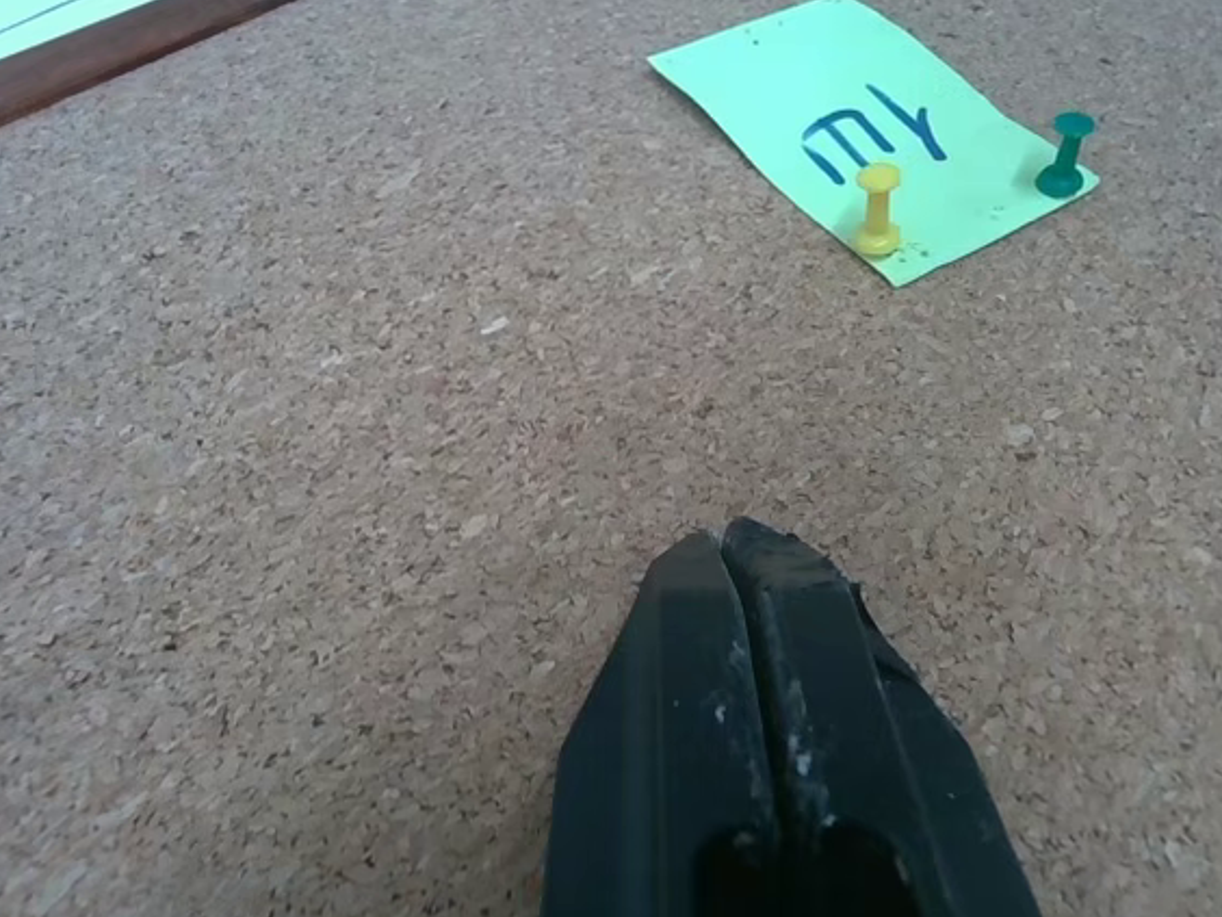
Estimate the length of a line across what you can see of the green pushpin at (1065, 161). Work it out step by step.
Physical size ≈ 1.6 cm
Edge pixels: (1054, 198), (1081, 113)
Apparent size = √((1081 − 1054)² + (198 − 113)²) = 89 px
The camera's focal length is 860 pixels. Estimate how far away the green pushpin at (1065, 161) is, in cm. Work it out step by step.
Distance = focal length × physical size ÷ apparent size = 860 × 1.6 ÷ 89 = 15.5 cm
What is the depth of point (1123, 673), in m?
0.100
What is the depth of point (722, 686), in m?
0.069
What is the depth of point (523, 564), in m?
0.107
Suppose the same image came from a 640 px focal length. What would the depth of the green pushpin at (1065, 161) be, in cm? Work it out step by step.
Distance = focal length × physical size ÷ apparent size = 640 × 1.6 ÷ 89 = 11.5 cm
